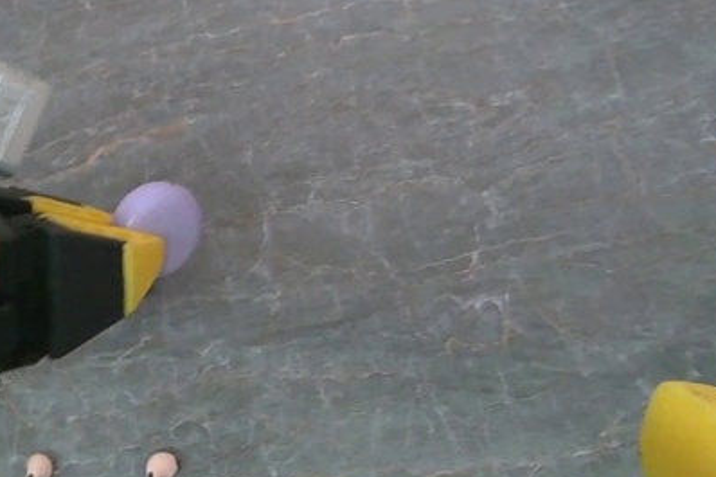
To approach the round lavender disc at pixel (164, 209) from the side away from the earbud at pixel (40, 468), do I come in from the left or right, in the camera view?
right
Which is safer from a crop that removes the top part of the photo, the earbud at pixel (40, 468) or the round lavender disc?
the earbud
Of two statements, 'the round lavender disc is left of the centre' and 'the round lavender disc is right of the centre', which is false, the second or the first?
the second
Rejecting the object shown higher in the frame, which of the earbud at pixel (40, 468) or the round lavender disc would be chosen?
the earbud
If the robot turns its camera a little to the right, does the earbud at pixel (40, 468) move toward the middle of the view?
no
